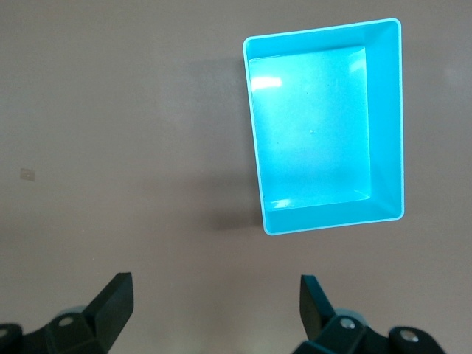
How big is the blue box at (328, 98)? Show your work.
Real size ~ 32.5 cm
Edge pixels: (320, 29), (343, 225)
Apparent size = sqrt((343 - 320)**2 + (225 - 29)**2) = 197 px
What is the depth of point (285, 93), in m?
0.54
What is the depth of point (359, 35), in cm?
47.2
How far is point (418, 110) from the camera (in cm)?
54.7
